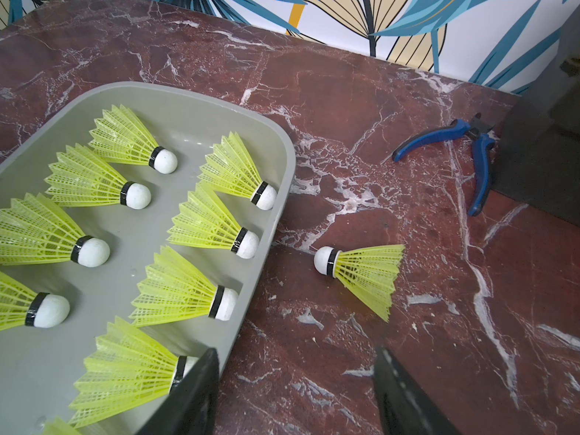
> Tell me the gap between the fingertips and the loose shuttlecock.
12.9cm.
